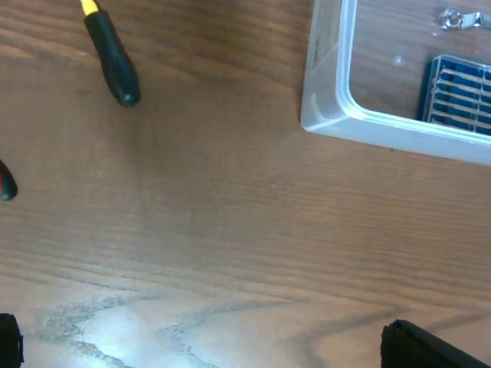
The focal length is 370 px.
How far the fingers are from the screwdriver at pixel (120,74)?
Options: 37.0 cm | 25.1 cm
25.1 cm

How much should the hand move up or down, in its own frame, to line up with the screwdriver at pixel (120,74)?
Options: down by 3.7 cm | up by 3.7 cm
up by 3.7 cm

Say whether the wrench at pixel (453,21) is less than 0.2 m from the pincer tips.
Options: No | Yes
No

